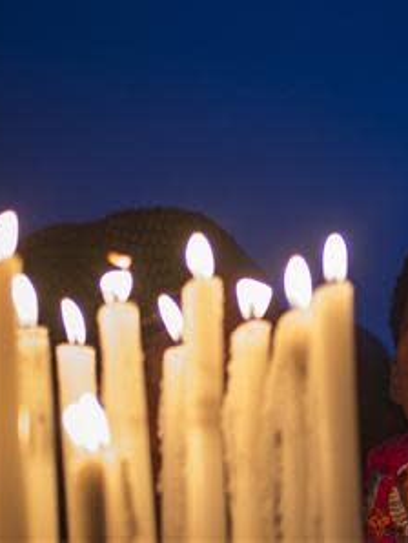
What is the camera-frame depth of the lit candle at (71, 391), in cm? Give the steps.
Opposite edges: (70, 298), (85, 542)
True span parallel to the image plane ≈ 14.3 cm
Apparent span = √((85 - 70)² + (542 - 298)²) = 244 px
Focal length ≈ 2180 px
Distance = focal length · true span / apparent span = 2180 · 14.3 / 244 = 127.8 cm
